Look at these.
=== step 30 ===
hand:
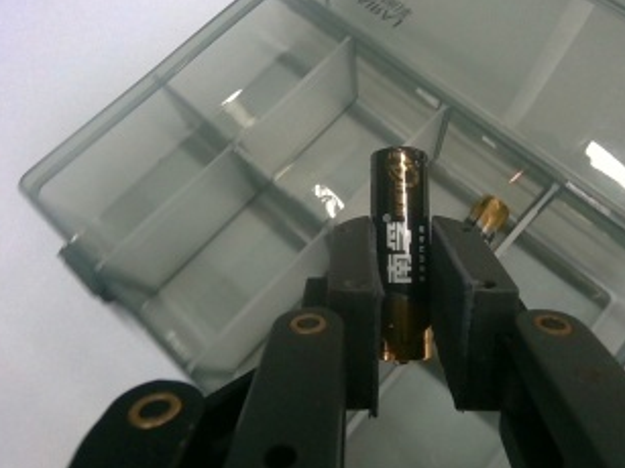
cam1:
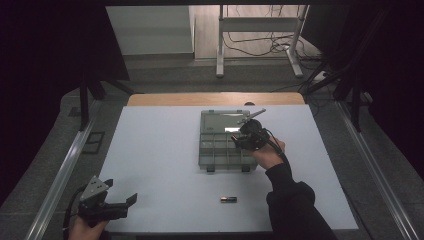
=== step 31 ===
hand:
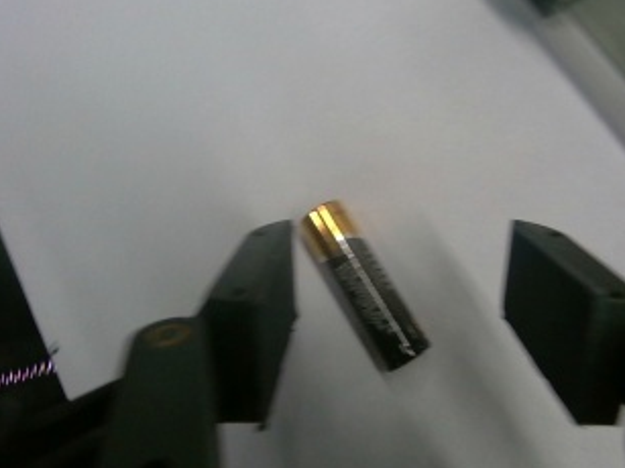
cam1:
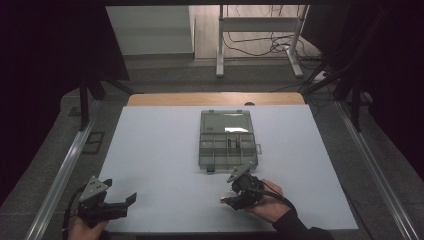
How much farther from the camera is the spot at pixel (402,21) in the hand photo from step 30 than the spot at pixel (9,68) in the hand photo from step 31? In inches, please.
1.6 in.

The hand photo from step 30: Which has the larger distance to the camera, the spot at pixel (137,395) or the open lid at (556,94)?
The open lid at (556,94).

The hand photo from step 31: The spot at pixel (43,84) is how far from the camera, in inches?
6.5 in.

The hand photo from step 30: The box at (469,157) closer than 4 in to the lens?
No.

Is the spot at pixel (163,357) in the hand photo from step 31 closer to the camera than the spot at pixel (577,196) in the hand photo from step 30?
Yes.

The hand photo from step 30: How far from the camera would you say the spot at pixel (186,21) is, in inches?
9.5 in.

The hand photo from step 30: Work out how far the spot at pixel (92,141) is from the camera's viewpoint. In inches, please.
7.0 in.

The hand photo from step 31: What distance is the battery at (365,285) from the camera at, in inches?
4.6 in.

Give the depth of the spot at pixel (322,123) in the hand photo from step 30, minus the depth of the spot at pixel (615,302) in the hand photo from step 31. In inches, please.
5.4 in.

